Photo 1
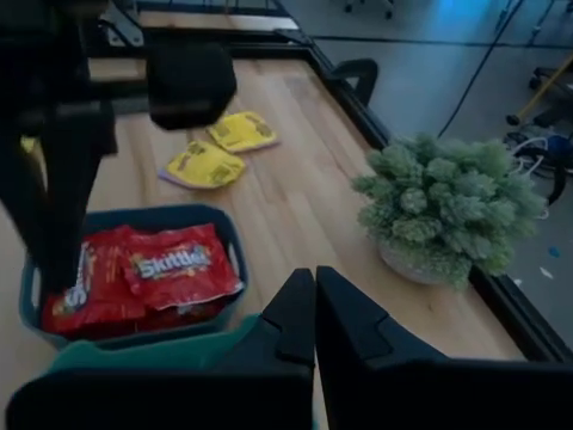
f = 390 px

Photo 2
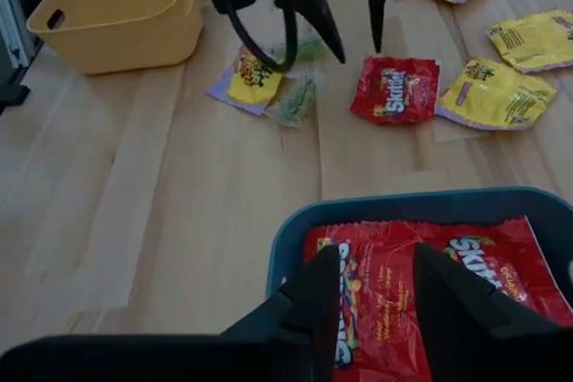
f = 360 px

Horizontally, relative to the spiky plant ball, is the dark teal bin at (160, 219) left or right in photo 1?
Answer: left
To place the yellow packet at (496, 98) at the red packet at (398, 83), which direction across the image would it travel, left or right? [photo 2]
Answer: left
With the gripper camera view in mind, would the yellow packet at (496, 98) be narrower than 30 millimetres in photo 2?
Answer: no
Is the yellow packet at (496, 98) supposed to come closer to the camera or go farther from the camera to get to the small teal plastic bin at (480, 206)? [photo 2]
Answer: closer
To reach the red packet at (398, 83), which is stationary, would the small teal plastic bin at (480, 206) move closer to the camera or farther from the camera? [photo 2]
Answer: farther
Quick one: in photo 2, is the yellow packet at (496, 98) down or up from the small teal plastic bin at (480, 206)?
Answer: up
